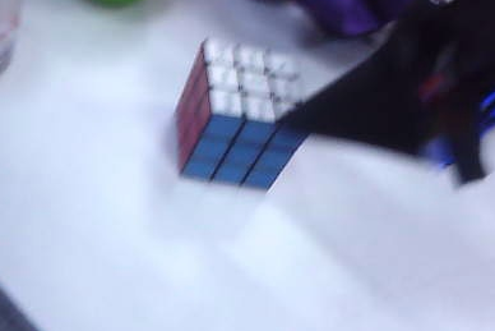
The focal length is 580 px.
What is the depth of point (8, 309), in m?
0.234
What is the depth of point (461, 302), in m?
0.333
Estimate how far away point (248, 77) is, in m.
0.307
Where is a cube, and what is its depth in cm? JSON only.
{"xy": [240, 86], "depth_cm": 30.1}
